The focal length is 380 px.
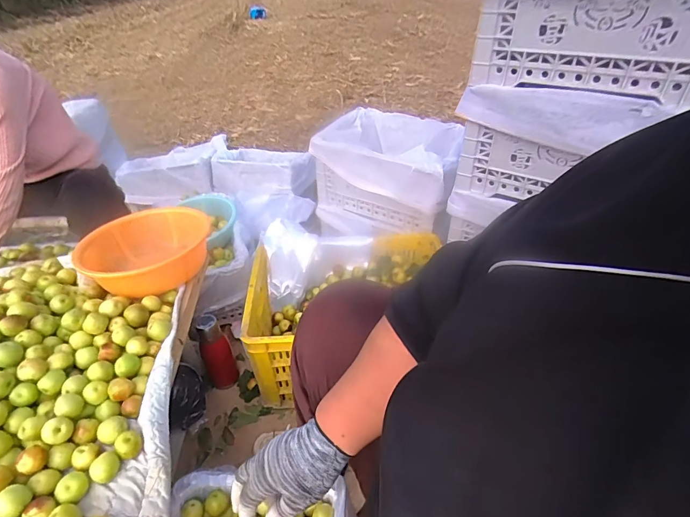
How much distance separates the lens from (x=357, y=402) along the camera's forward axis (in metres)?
0.416

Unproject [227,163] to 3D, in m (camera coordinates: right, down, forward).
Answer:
(-0.565, -0.454, 1.838)

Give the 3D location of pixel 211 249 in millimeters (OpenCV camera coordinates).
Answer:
(-421, -28, 1204)

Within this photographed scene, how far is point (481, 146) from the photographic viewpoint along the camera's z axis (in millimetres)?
841

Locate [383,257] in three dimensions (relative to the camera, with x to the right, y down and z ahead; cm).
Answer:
(11.0, -0.2, 111.4)

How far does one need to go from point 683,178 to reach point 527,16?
57.9 centimetres

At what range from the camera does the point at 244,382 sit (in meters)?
1.065

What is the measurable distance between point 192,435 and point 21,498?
0.495 metres

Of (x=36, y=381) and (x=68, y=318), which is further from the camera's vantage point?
(x=68, y=318)

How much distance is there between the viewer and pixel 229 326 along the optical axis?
3.955 ft

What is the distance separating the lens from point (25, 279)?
0.763 m

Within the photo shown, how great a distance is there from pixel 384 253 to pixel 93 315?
0.721 metres

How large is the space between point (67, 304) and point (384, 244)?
75.9 centimetres

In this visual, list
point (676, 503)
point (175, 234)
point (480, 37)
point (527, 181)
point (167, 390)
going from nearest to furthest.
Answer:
point (676, 503), point (167, 390), point (480, 37), point (527, 181), point (175, 234)

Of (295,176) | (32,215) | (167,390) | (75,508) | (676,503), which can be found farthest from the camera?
(295,176)

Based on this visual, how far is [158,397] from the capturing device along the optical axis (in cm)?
59.8

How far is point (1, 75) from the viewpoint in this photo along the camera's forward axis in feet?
2.988

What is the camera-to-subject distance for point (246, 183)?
1.865 metres

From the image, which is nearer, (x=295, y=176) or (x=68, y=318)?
(x=68, y=318)

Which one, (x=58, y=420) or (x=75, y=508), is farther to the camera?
(x=58, y=420)

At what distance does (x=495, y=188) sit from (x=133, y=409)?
82.6 cm

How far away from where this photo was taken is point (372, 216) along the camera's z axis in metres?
1.243

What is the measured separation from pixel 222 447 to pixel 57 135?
1.039 m
